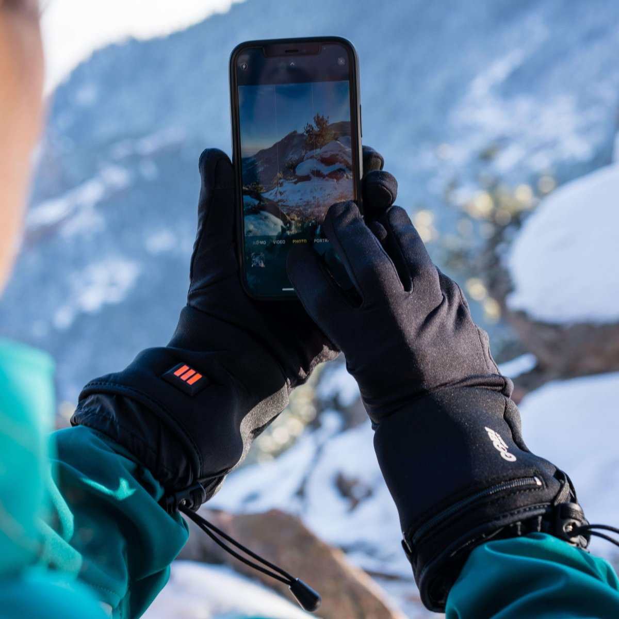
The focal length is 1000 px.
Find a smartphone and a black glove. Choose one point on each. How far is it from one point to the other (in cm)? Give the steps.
Smartphone: pixel (291, 149), depth ≈ 59.8 cm
Black glove: pixel (430, 397), depth ≈ 51.0 cm
Offset across the image ≈ 15.8 cm
Depth offset = 59.8 − 51.0 = 8.8 cm
Total distance = √(offset across the image² + depth offset²) = √(15.8² + 8.8²) = 18.1 cm
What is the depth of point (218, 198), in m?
0.62
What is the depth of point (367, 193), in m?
0.58
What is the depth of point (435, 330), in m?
0.53
